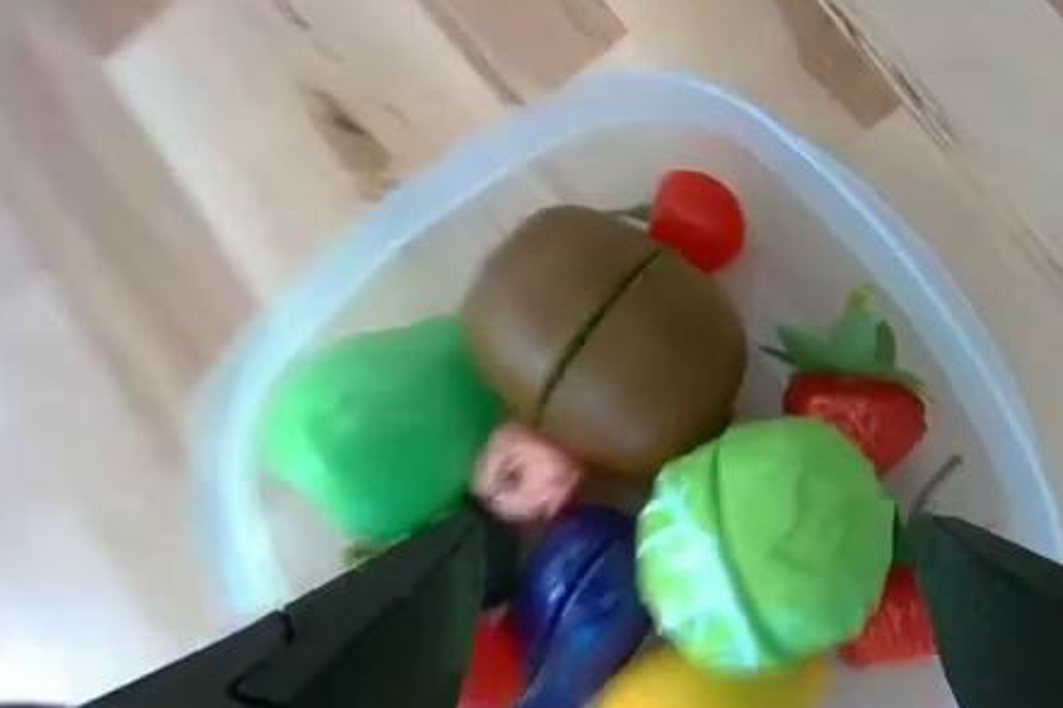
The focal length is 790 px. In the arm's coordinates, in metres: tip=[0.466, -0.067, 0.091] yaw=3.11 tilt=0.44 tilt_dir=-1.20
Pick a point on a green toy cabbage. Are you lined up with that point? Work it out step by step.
Green toy cabbage: pixel (769, 513)
Where the gripper would land: (738, 536)
Offset right in the image ≈ 0.006 m
Offset up in the image ≈ 0.004 m
Image right, in the arm's axes = (cos(yaw), sin(yaw)) = (cos(3.11), sin(3.11)) = (-1.000, 0.032)
Image up, in the arm's axes = (-sin(yaw), cos(yaw)) = (-0.032, -1.000)
Move = offset right × image right + offset up × image up = 0.006 × (-1.000, 0.032) + 0.004 × (-0.032, -1.000) = (-0.006, -0.004) m
Target = tip + move = (0.466, -0.067) + (-0.006, -0.004) = (0.460, -0.071) m
Distance to move = √((-0.006)² + (-0.004)²) = 0.007 m
Lined up (within 0.02 m)? 0.007 < 0.02, so yes
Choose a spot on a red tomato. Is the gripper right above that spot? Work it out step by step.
Red tomato: pixel (699, 218)
Where the gripper would land: (738, 536)
Offset right in the image ≈ -0.010 m
Offset up in the image ≈ 0.070 m
Image right, in the arm's axes = (cos(yaw), sin(yaw)) = (cos(3.11), sin(3.11)) = (-1.000, 0.032)
Image up, in the arm's axes = (-sin(yaw), cos(yaw)) = (-0.032, -1.000)
Move = offset right × image right + offset up × image up = -0.010 × (-1.000, 0.032) + 0.070 × (-0.032, -1.000) = (0.008, -0.070) m
Target = tip + move = (0.466, -0.067) + (0.008, -0.070) = (0.474, -0.137) m
Distance to move = √(0.008² + (-0.070)²) = 0.070 m
Lined up (within 0.02 m)? 0.070 ≥ 0.02, so no
